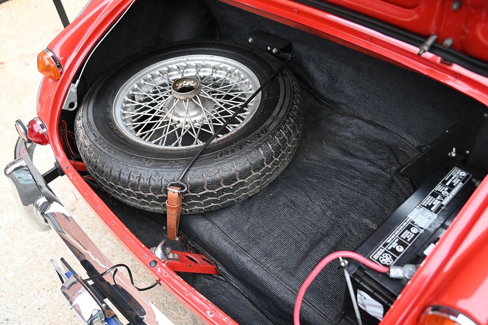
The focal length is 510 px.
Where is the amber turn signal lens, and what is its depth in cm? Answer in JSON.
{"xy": [48, 65], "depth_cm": 109.5}
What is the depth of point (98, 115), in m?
1.106
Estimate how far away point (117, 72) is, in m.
1.208
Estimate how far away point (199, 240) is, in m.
1.069
